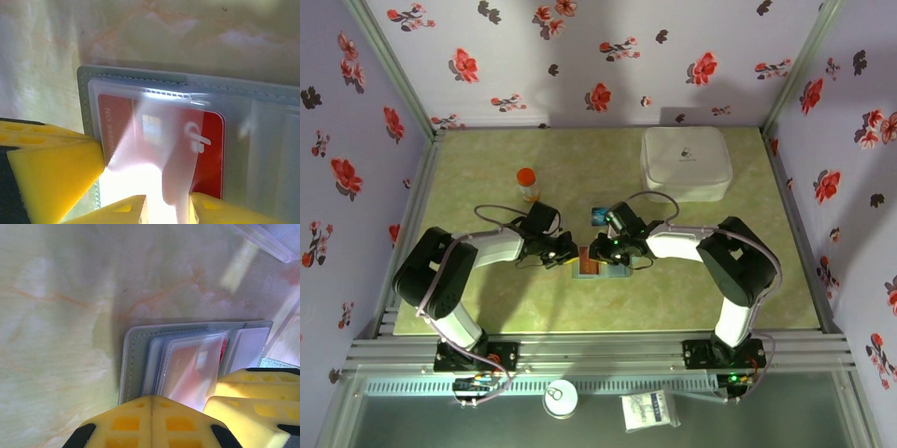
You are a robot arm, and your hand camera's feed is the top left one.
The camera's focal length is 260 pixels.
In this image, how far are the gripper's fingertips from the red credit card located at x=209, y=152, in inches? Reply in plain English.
The distance from the fingertips to the red credit card located at x=209, y=152 is 1.0 inches.
